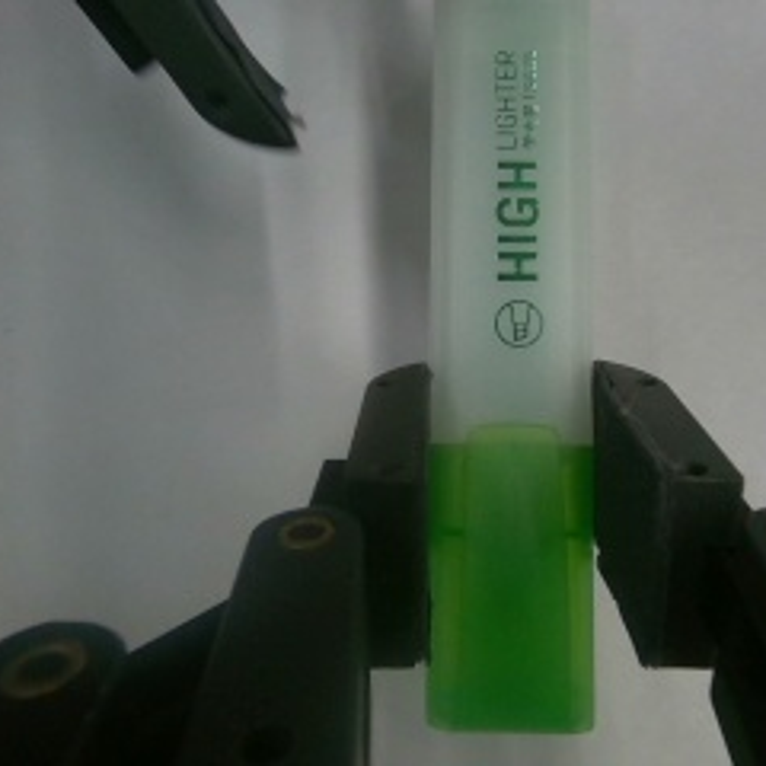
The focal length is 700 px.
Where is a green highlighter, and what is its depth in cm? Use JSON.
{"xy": [512, 665], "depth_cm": 8.2}
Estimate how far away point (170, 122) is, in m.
0.15
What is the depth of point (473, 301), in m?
0.09
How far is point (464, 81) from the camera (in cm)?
9.2
